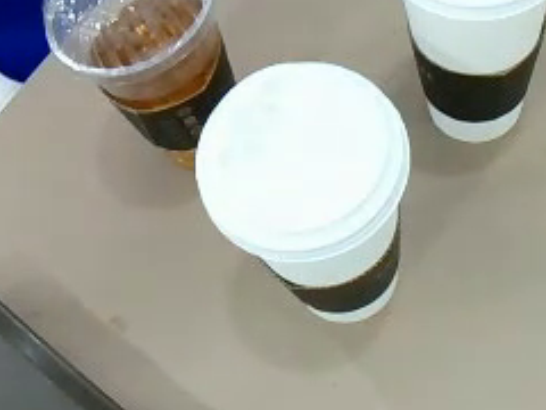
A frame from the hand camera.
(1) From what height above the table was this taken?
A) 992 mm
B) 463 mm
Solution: B)
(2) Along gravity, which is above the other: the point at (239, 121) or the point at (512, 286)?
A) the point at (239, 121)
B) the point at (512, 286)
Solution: A)
